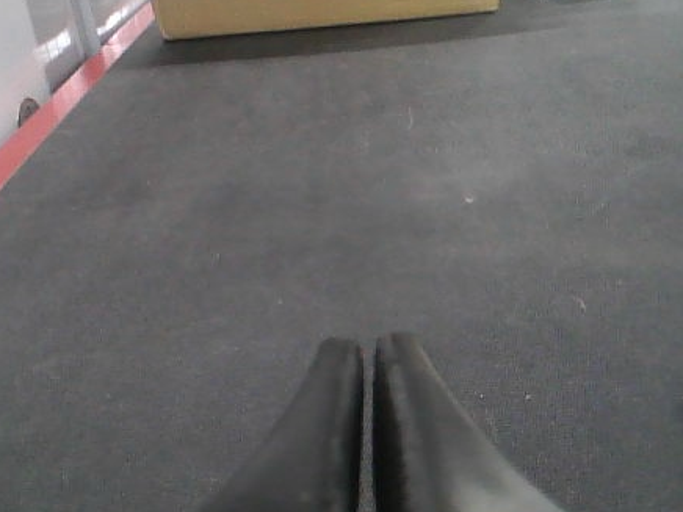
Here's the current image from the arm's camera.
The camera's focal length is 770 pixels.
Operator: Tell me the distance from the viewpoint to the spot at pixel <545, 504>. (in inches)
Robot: 3.0 in
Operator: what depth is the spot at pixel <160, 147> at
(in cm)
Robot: 70.1 cm
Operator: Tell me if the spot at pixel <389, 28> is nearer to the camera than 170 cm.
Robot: yes
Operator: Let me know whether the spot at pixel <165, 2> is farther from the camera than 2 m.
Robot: no
